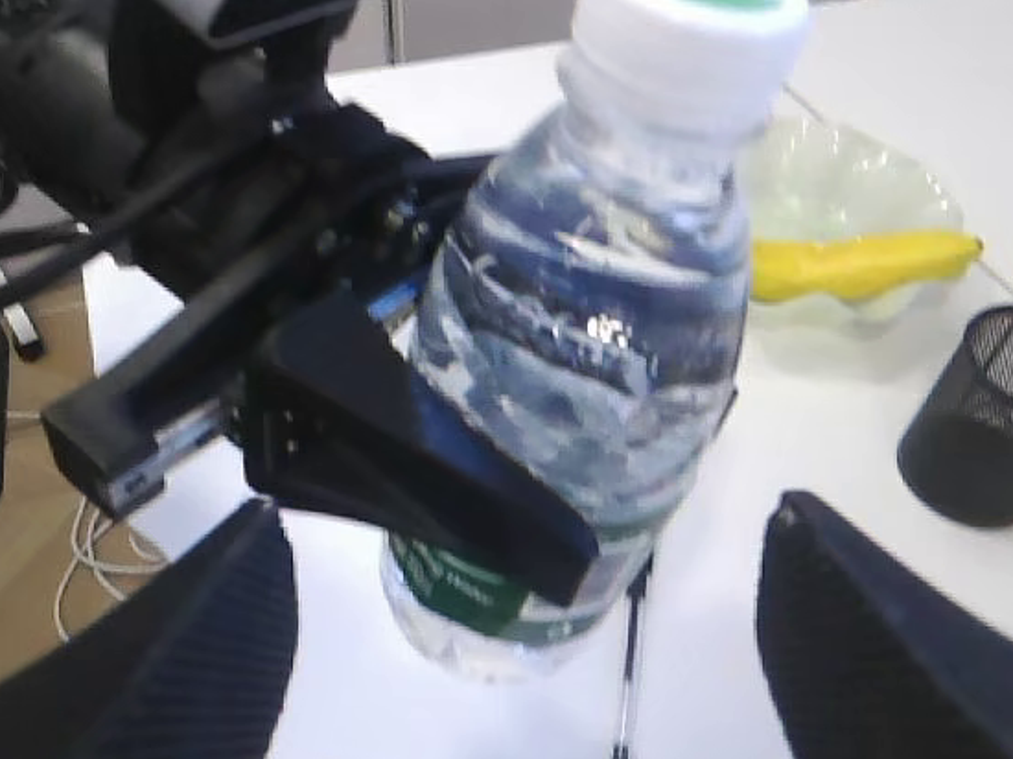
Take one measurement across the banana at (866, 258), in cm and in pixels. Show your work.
Real size ≈ 4.3 cm
Endpoints: (865, 236), (868, 299)
Apparent size = √((868 - 865)² + (299 - 236)²) = 63 px
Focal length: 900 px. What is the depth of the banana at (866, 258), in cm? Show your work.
Depth = focal length · real size / apparent size = 900 · 4.3 / 63 = 61.4 cm
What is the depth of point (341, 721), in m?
0.420
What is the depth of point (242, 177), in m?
0.242
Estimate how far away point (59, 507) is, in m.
1.372
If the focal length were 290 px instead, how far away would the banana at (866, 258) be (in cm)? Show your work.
Depth = focal length · real size / apparent size = 290 · 4.3 / 63 = 19.8 cm
